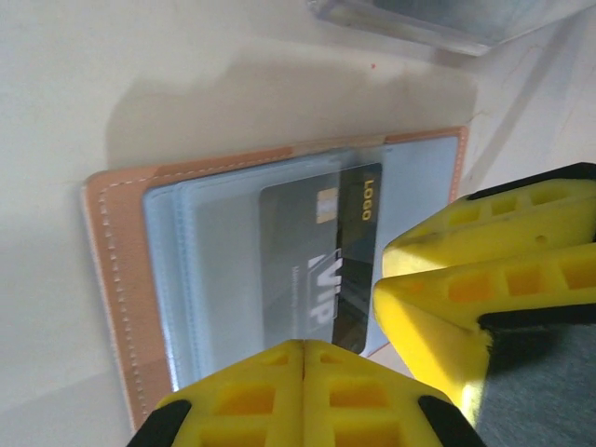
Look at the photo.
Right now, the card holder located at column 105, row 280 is 5 cm from the gripper tips.
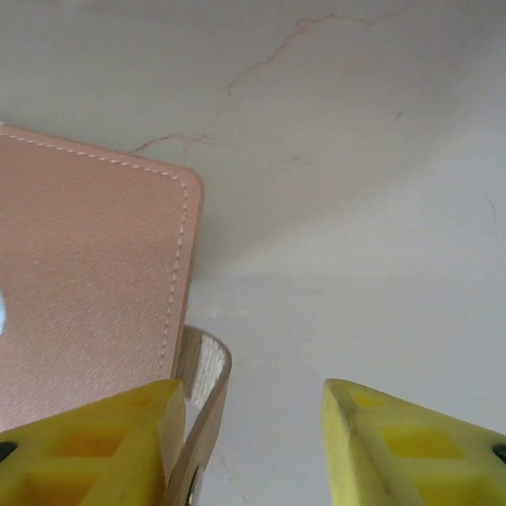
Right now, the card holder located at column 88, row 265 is 6 cm from the gripper tips.
